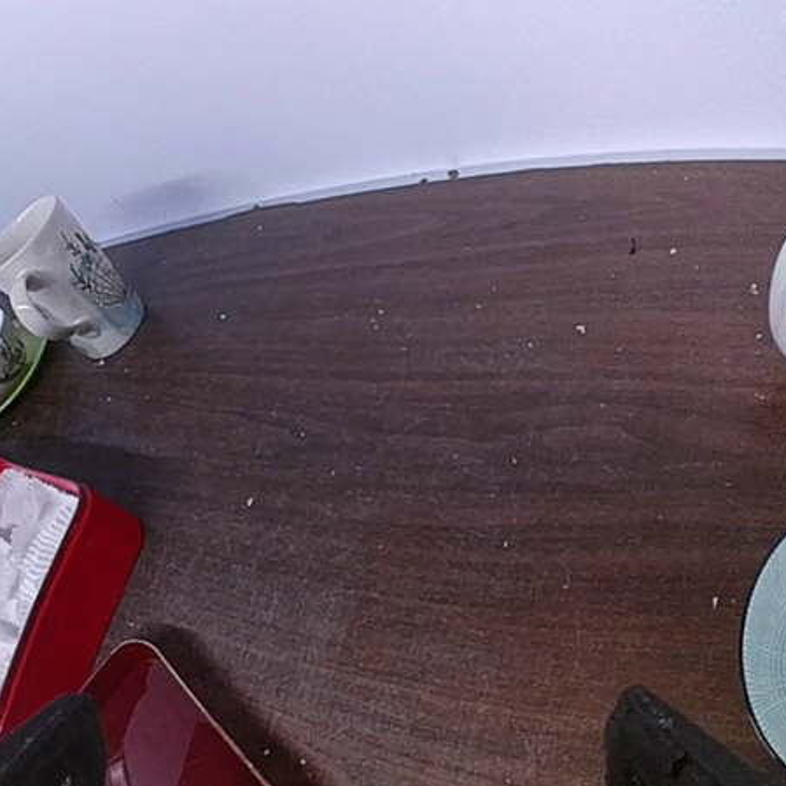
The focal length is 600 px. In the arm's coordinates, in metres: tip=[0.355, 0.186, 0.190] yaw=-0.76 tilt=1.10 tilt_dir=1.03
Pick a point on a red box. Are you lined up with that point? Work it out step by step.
Red box: pixel (63, 634)
Going straight down, the gripper lands at: (517, 762)
Offset right in the picture: about -0.259 m
Offset up in the picture: about 0.075 m
Picture right, in the arm's axes = (cos(yaw), sin(yaw)) = (cos(-0.76), sin(-0.76)) = (0.725, -0.689)
Picture up, in the arm's axes = (-sin(yaw), cos(yaw)) = (0.689, 0.725)
Move = offset right * picture right + offset up * picture up = -0.259 * (0.725, -0.689) + 0.075 * (0.689, 0.725) = (-0.136, 0.233) m
Goal = tip + move = (0.355, 0.186) + (-0.136, 0.233) = (0.219, 0.419) m
Distance to move = sqrt((-0.136)^2 + 0.233^2) = 0.270 m
Lined up (within 0.02 m)? 0.270 >= 0.02, so no
